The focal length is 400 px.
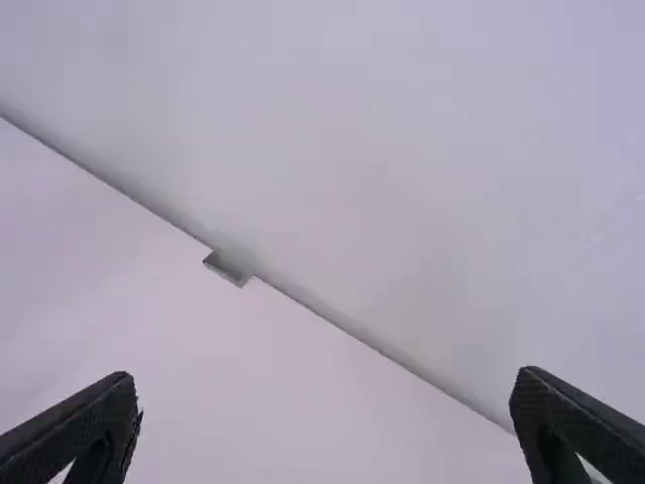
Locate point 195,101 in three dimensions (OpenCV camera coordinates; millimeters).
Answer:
(-152, -172, 465)

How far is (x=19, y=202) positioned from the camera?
0.488 metres

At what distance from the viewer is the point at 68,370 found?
0.379m

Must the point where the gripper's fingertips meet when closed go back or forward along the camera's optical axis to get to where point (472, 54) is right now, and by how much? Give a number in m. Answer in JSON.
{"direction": "forward", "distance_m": 0.235}

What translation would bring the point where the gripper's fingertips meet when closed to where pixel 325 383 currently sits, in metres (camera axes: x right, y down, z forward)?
(0.001, 0.129, 0.379)

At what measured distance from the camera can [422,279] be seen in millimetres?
472

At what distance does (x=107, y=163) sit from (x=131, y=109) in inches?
4.49

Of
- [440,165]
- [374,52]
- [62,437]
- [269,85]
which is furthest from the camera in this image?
[269,85]

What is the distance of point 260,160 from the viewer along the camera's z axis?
0.474 meters

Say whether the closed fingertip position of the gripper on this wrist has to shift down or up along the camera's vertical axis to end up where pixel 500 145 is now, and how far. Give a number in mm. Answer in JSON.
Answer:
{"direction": "up", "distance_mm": 127}

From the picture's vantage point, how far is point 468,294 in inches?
18.04

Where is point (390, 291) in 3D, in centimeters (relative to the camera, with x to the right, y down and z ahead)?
(8.4, 5.7, 50.0)

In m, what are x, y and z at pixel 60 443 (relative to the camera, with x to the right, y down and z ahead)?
(-0.046, 0.035, 0.069)

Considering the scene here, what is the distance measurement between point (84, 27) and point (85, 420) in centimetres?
55.2

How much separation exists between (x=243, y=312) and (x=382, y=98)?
30.2 cm

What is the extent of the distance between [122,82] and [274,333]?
1.210ft

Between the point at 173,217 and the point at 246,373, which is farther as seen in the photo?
the point at 173,217

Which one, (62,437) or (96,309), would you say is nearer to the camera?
(62,437)

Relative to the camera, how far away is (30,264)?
0.439 m

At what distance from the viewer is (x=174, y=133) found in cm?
50.3

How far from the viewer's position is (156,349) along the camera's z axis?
0.427 m

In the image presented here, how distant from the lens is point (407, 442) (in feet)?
1.510

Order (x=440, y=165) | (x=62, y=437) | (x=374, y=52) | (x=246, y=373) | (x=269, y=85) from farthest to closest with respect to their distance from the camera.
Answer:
(x=246, y=373), (x=269, y=85), (x=440, y=165), (x=374, y=52), (x=62, y=437)

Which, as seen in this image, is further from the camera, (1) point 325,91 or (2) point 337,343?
(2) point 337,343

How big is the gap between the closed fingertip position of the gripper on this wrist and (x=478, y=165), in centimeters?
33.7

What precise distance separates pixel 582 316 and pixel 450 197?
0.627 ft

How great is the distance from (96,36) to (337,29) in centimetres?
31.2
